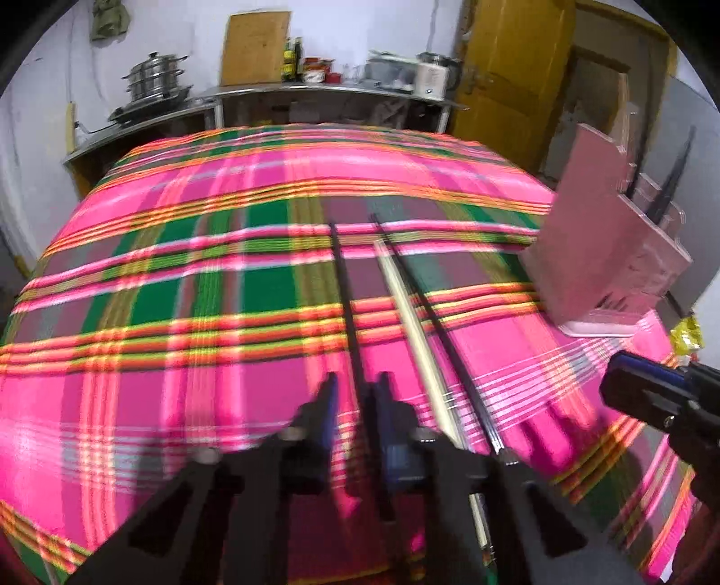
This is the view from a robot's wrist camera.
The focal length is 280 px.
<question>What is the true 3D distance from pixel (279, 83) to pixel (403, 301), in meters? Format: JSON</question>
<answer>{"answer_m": 1.285}</answer>
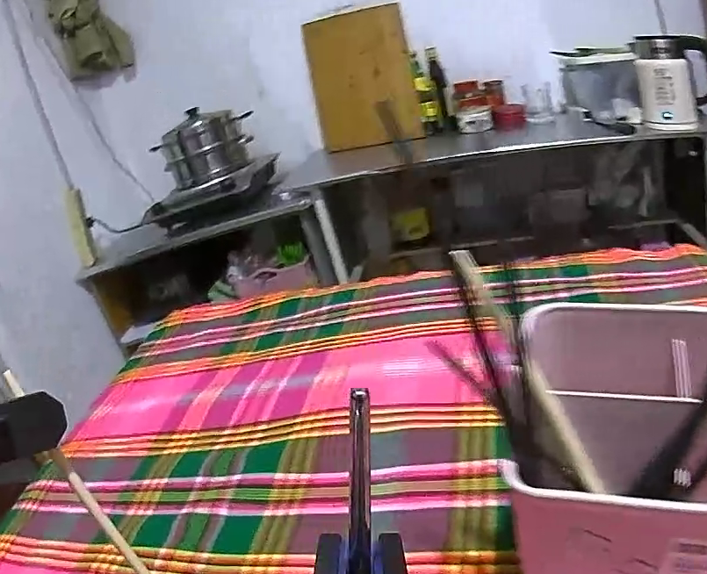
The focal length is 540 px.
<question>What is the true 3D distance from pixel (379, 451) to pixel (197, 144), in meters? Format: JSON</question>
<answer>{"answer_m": 1.254}</answer>
